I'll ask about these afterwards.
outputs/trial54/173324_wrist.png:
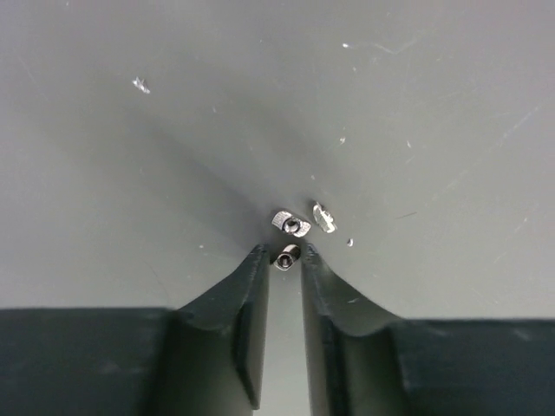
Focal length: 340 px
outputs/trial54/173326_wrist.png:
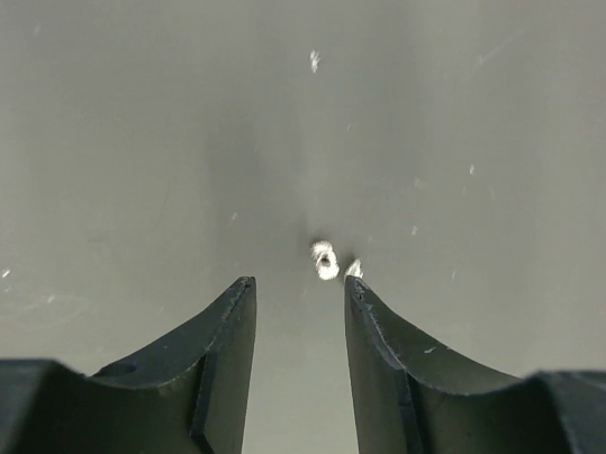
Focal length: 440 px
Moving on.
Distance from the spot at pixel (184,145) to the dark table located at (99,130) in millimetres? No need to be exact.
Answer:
34 millimeters.
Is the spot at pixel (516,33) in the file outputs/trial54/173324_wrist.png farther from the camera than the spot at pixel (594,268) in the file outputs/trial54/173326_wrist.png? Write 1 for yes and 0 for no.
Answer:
0
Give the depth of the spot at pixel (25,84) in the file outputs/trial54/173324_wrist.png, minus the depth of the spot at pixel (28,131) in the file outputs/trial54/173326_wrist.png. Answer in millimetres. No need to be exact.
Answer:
-44 millimeters.
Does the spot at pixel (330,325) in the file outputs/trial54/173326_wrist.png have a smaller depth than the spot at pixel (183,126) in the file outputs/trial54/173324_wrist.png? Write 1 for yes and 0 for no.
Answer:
0
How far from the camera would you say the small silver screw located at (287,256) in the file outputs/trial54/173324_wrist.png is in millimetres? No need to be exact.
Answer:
149 millimeters.
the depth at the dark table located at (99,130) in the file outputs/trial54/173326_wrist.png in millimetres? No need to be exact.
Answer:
173 millimeters.
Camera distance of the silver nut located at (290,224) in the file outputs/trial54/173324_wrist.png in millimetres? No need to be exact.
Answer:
144 millimeters.
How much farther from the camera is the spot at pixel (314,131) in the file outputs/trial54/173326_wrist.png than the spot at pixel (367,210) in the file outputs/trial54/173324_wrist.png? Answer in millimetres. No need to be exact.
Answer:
33 millimeters.
